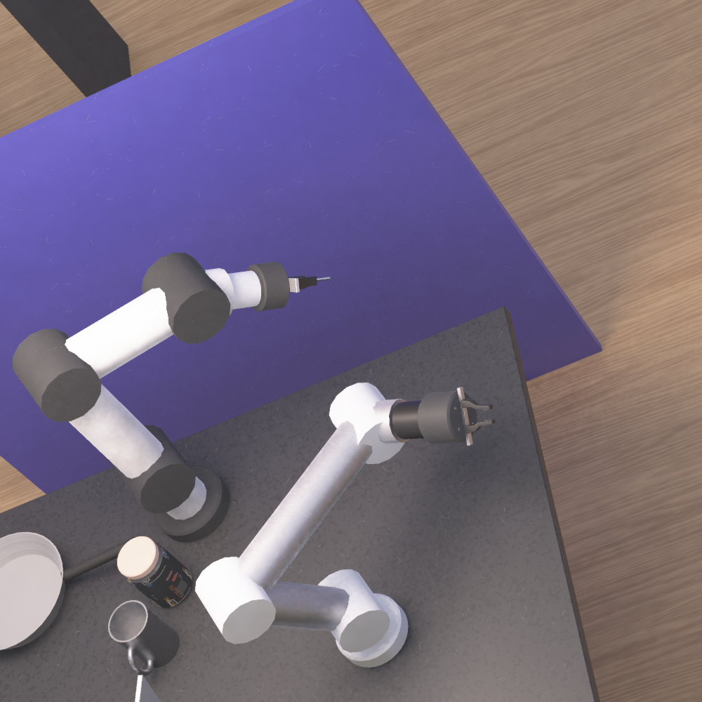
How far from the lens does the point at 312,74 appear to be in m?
3.859

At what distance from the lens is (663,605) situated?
424.1 cm

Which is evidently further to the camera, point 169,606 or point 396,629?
point 169,606

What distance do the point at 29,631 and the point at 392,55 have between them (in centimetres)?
123.9

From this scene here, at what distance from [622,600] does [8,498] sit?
62.54 inches

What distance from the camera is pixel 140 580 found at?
385.7cm

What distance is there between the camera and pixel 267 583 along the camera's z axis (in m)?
3.486

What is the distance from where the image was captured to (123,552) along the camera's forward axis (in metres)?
3.883

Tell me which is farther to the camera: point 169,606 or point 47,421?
point 47,421

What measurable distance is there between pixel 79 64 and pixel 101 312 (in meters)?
1.321

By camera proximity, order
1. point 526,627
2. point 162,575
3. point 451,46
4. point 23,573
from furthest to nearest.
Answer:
point 451,46, point 23,573, point 162,575, point 526,627

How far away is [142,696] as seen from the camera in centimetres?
362.3

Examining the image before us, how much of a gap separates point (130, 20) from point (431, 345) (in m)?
2.179

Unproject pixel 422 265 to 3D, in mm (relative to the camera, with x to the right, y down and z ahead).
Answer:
(140, -166, 4312)

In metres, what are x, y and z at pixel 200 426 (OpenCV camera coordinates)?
(-0.314, 0.158, 4.628)

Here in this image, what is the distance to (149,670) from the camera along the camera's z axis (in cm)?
385.1

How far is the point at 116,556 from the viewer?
13.069 ft

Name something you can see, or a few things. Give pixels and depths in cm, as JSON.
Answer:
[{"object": "jar", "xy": [154, 571], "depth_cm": 385.3}]
